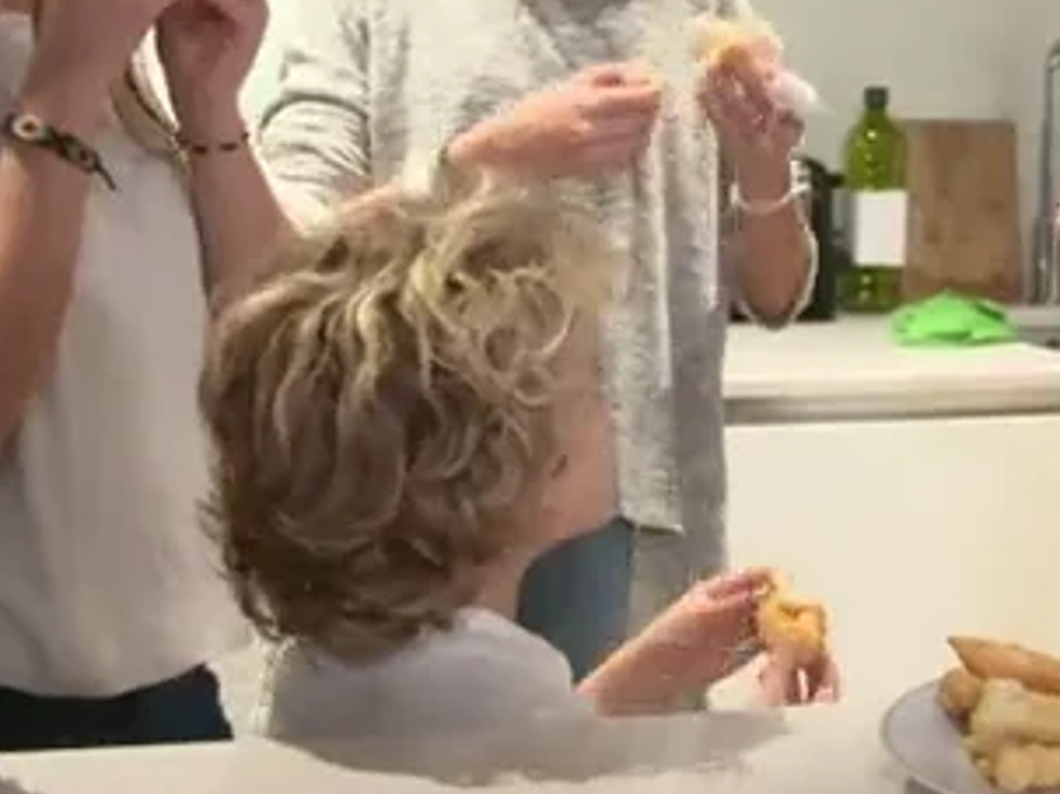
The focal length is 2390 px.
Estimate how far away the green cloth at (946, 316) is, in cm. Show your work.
Edge pixels: (889, 321), (1014, 323)
Physical span ≈ 14.5 cm
Apparent span = √((1014 − 889)² + (323 − 321)²) = 125 px
Distance from the camera = focal length × physical span ÷ apparent span = 2390 × 14.5 ÷ 125 = 277.2 cm
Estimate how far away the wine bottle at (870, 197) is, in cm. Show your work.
Edge pixels: (874, 84), (873, 312)
Physical span ≈ 28.8 cm
Apparent span = √((874 − 873)² + (312 − 84)²) = 228 px
Distance from the camera = focal length × physical span ÷ apparent span = 2390 × 28.8 ÷ 228 = 301.9 cm
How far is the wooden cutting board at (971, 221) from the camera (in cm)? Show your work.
Edge pixels: (964, 118), (964, 294)
Physical span ≈ 23.2 cm
Apparent span = 294 − 118 = 176 px
Distance from the camera = focal length × physical span ÷ apparent span = 2390 × 23.2 ÷ 176 = 315.0 cm
